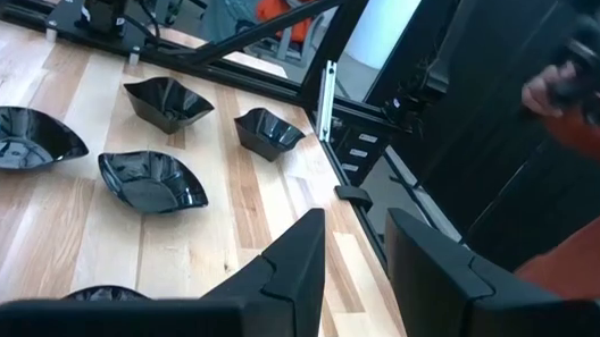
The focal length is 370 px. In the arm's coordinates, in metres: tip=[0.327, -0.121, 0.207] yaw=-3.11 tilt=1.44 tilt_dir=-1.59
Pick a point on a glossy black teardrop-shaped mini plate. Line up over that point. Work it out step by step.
Glossy black teardrop-shaped mini plate: at (151, 180)
Where the gripper would land: below the picture
Gap right in the picture ≈ -0.121 m
Gap up in the picture ≈ 0.225 m
Picture right, in the arm's axes = (cos(yaw), sin(yaw)) = (cos(-3.11), sin(-3.11)) = (-1.000, -0.032)
Picture up, in the arm's axes = (-sin(yaw), cos(yaw)) = (0.032, -1.000)
Move = gap right * picture right + gap up * picture up = -0.121 * (-1.000, -0.032) + 0.225 * (0.032, -1.000) = (0.128, -0.221) m
New position = tip + move = (0.327, -0.121) + (0.128, -0.221) = (0.455, -0.342) m
Distance to move = sqrt(0.128^2 + (-0.221)^2) = 0.255 m
Already lined up (within 0.02 m)? 0.255 >= 0.02, so no
